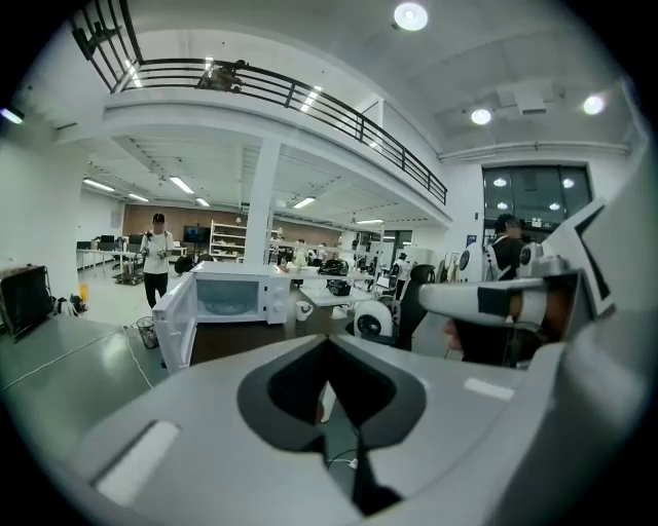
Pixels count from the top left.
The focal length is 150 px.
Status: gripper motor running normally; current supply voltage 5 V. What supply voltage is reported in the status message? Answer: 5 V
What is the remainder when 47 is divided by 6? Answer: The remainder is 5
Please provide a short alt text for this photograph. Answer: A fisheye view from a robotic gripper shows a bright workshop with a balcony, an open white appliance and people in the background.
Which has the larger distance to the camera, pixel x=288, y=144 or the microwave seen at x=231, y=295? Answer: pixel x=288, y=144
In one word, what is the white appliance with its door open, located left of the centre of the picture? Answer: Microwave
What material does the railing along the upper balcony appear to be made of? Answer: Black-painted metal
